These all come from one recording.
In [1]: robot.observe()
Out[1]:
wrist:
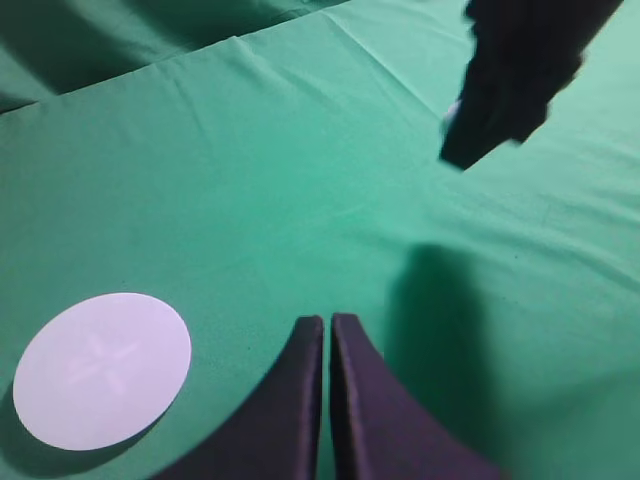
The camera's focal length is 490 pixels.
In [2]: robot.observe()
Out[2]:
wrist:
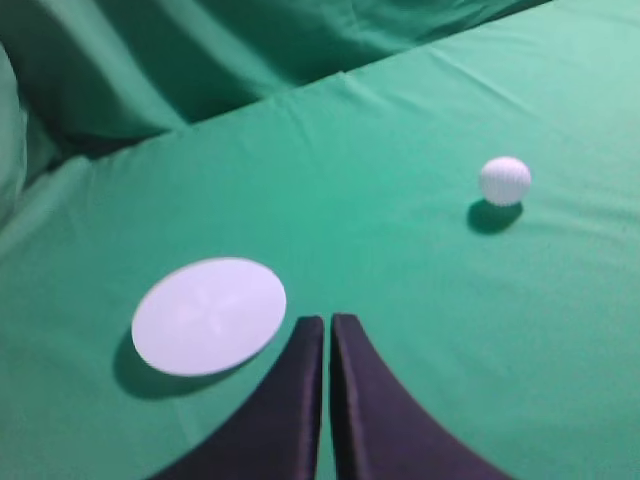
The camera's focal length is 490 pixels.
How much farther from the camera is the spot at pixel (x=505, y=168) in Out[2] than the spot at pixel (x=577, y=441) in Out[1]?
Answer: 98 mm
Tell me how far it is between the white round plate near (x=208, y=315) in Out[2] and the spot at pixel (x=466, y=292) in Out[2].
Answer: 195 mm
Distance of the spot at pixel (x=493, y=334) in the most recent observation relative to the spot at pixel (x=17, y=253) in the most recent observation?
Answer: 493 mm
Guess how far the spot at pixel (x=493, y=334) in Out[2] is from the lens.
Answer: 316 mm
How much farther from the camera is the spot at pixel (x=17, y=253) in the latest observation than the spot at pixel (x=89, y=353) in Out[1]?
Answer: 179 mm
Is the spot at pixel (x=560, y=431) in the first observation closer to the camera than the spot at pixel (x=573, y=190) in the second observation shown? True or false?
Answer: True
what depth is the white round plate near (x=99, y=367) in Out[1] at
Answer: 351 mm
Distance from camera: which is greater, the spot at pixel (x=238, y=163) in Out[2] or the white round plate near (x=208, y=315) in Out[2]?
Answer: The spot at pixel (x=238, y=163) in Out[2]
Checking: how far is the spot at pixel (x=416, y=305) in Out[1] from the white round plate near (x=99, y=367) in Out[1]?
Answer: 231 mm
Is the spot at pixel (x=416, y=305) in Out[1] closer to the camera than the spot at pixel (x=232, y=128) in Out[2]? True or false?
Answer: True
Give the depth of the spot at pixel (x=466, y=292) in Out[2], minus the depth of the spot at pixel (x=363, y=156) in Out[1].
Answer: -129 mm
